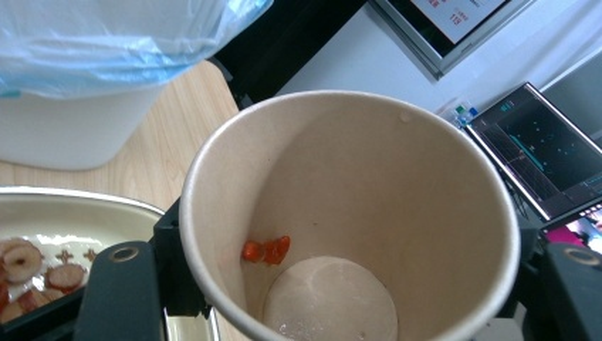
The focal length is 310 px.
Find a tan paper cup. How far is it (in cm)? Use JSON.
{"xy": [335, 168], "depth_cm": 11.6}
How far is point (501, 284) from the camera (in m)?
0.058
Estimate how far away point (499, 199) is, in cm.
7.1
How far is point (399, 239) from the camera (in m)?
0.115
